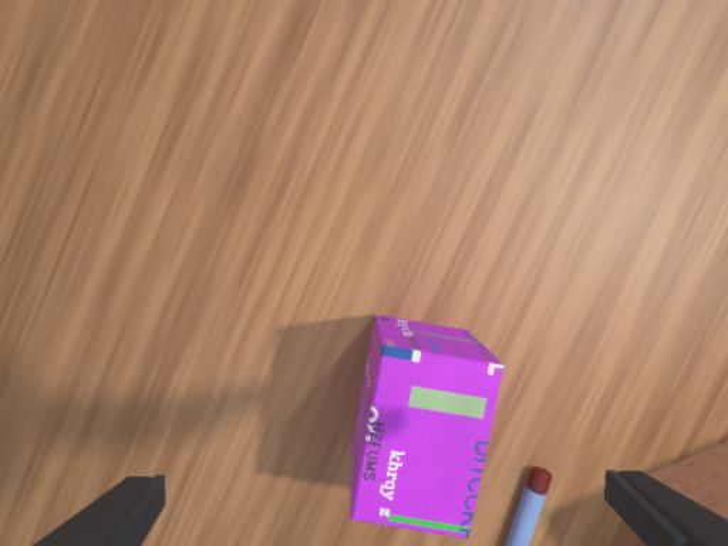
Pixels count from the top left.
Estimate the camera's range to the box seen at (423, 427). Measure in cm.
Approximately 19.0 cm.
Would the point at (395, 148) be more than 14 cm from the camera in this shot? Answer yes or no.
Yes
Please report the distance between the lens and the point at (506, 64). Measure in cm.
24.1 cm from the camera.
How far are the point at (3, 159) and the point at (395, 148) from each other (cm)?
Straight line: 16.4 cm.
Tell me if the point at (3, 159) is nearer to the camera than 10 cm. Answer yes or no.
No
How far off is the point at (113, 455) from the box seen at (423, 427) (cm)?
Somewhere around 14.7 cm.
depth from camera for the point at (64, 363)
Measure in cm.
24.9 cm, roughly.
